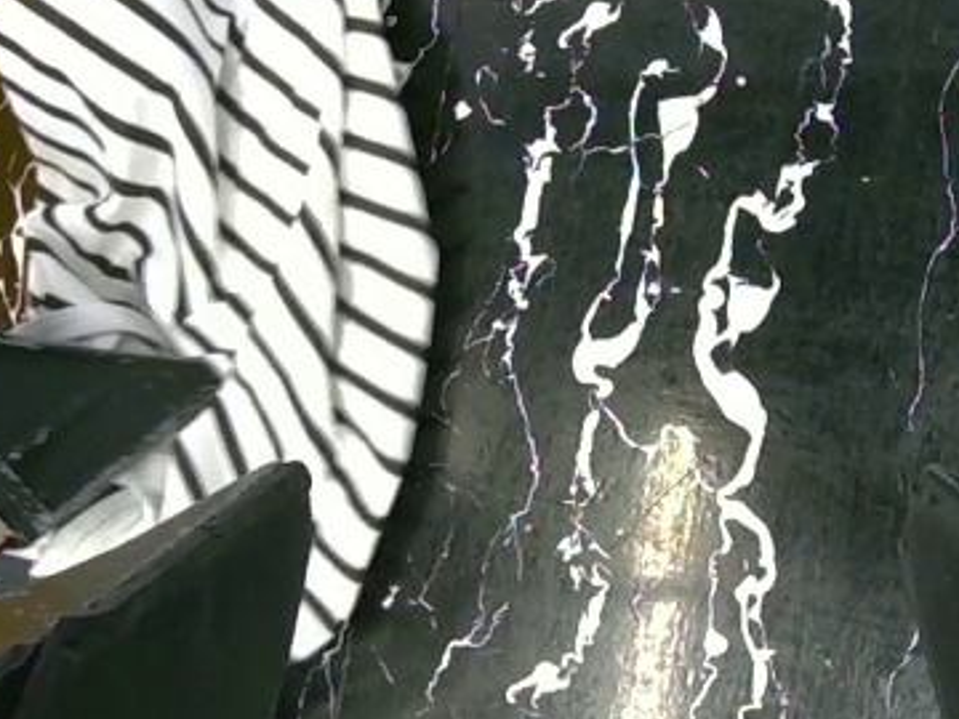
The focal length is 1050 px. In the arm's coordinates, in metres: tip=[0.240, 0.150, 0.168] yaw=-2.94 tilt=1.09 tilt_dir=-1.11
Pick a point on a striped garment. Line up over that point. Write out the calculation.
Striped garment: at (193, 59)
Going straight down, the gripper lands at: (854, 507)
Error right in the image ≈ -0.216 m
Error up in the image ≈ 0.160 m
Image right, in the arm's axes = (cos(yaw), sin(yaw)) = (cos(-2.94), sin(-2.94)) = (-0.980, -0.200)
Image up, in the arm's axes = (-sin(yaw), cos(yaw)) = (0.200, -0.980)
Move = error right × image right + error up × image up = -0.216 × (-0.980, -0.200) + 0.160 × (0.200, -0.980) = (0.244, -0.114) m
Target = tip + move = (0.240, 0.150) + (0.244, -0.114) = (0.484, 0.036) m
Distance to move = √(0.244² + (-0.114)²) = 0.269 m
Lined up before moving (within 0.02 m)? 0.269 ≥ 0.02, so no
